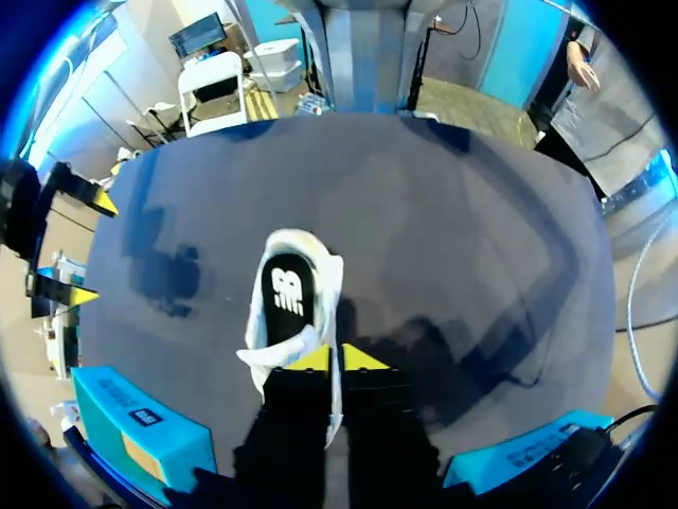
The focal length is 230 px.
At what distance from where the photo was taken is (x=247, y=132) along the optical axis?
420mm

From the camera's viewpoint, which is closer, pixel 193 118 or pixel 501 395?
pixel 501 395

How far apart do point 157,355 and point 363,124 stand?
0.62 metres

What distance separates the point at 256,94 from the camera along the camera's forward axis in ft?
5.36

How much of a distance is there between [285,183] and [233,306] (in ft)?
0.73

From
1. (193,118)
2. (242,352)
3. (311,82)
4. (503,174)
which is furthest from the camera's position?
(193,118)

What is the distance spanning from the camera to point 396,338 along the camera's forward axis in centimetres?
28.6

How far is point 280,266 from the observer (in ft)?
0.75

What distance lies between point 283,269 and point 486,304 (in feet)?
0.97

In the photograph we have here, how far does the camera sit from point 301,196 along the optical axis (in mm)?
357

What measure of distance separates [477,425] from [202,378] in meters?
0.46

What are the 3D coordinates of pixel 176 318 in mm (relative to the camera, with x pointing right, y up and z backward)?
(-289, -106, -317)

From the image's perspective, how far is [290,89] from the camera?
5.305 feet

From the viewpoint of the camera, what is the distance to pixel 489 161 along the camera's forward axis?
35.2 cm

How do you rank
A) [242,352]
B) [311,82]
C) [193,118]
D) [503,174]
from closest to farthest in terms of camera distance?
[242,352] < [503,174] < [311,82] < [193,118]

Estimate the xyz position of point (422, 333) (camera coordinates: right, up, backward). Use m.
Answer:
(0.118, -0.102, -0.284)

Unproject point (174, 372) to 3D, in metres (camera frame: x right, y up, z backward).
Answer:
(-0.297, -0.206, -0.289)

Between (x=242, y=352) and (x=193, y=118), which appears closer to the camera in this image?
(x=242, y=352)

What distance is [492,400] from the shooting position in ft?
0.79

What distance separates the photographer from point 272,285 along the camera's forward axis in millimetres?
235

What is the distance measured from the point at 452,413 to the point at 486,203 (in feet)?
1.16

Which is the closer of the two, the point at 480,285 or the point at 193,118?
the point at 480,285

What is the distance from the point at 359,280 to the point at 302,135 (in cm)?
30.9
